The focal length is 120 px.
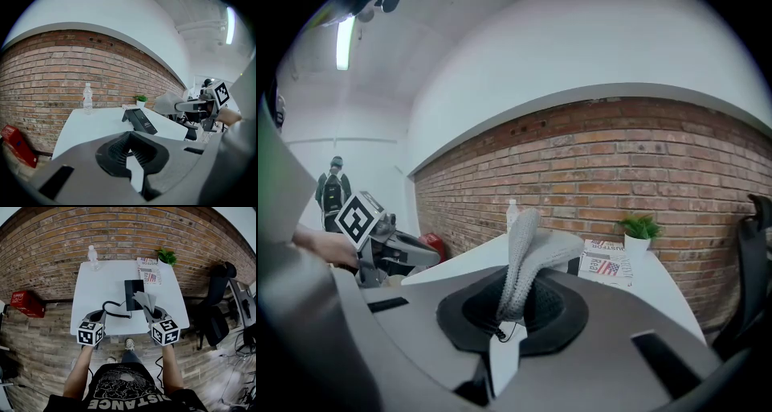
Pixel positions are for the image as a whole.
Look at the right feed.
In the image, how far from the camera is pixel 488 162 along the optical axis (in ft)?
2.661

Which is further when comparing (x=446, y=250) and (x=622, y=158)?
(x=446, y=250)

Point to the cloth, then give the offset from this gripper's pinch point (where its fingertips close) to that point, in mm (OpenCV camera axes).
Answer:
[527,246], offset (16, -19, -7)

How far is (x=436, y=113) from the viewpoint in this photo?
3.157 feet

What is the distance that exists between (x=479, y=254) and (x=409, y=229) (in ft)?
8.075

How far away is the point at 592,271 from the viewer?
300 mm

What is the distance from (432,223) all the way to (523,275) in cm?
194.6

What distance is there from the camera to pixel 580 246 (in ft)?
0.336

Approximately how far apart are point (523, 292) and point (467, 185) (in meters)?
1.002

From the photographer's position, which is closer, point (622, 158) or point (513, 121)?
point (622, 158)

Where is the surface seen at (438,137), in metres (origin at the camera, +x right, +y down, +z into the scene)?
(-0.727, -0.625, 0.932)

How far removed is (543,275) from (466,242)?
3.754ft

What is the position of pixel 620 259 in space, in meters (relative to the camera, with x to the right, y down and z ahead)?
(0.362, 0.189, 0.324)

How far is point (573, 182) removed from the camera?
53.4cm

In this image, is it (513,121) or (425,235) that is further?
(425,235)

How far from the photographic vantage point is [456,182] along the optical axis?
3.448ft

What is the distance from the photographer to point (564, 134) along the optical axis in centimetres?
52.4

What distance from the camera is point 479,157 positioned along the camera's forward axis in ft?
2.789
